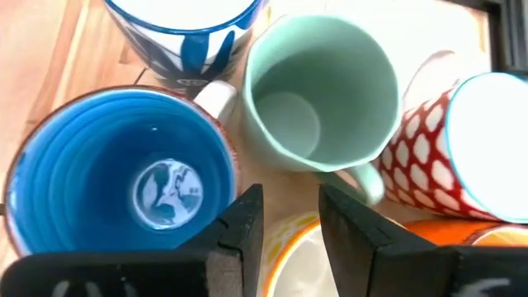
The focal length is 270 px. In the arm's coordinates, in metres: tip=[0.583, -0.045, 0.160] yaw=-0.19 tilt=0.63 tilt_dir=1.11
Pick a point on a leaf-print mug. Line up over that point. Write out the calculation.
Leaf-print mug: at (185, 24)
Spot straight below the gripper: (248, 207)
Offset right in the image: about -0.049 m
Offset up in the image: about 0.075 m
Image right, in the arm's axes = (cos(yaw), sin(yaw)) = (cos(-0.19), sin(-0.19)) = (0.982, -0.189)
Image up, in the arm's axes = (-sin(yaw), cos(yaw)) = (0.189, 0.982)
Move = offset right * image right + offset up * image up = -0.049 * (0.982, -0.189) + 0.075 * (0.189, 0.982) = (-0.034, 0.083) m
Goal = tip + move = (0.583, -0.045) + (-0.034, 0.083) = (0.549, 0.038) m
Distance to move = sqrt((-0.034)^2 + 0.083^2) = 0.090 m
Lined up before the move (within 0.02 m)? 0.090 >= 0.02, so no
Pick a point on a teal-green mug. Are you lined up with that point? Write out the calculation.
Teal-green mug: at (317, 91)
Spot straight below the gripper: (248, 207)
Offset right in the image: about 0.043 m
Offset up in the image: about 0.086 m
Image right, in the arm's axes = (cos(yaw), sin(yaw)) = (cos(-0.19), sin(-0.19)) = (0.982, -0.189)
Image up, in the arm's axes = (-sin(yaw), cos(yaw)) = (0.189, 0.982)
Move = offset right * image right + offset up * image up = 0.043 * (0.982, -0.189) + 0.086 * (0.189, 0.982) = (0.058, 0.076) m
Goal = tip + move = (0.583, -0.045) + (0.058, 0.076) = (0.641, 0.031) m
Distance to move = sqrt(0.058^2 + 0.076^2) = 0.096 m
Lined up (within 0.02 m)? 0.096 >= 0.02, so no
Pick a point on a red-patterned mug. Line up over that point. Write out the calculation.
Red-patterned mug: at (429, 148)
Spot straight below the gripper: (248, 207)
Offset right in the image: about 0.085 m
Offset up in the image: about 0.029 m
Image right, in the arm's axes = (cos(yaw), sin(yaw)) = (cos(-0.19), sin(-0.19)) = (0.982, -0.189)
Image up, in the arm's axes = (-sin(yaw), cos(yaw)) = (0.189, 0.982)
Move = offset right * image right + offset up * image up = 0.085 * (0.982, -0.189) + 0.029 * (0.189, 0.982) = (0.089, 0.012) m
Goal = tip + move = (0.583, -0.045) + (0.089, 0.012) = (0.672, -0.033) m
Distance to move = sqrt(0.089^2 + 0.012^2) = 0.090 m
Lined up before the move (within 0.02 m)? 0.090 >= 0.02, so no
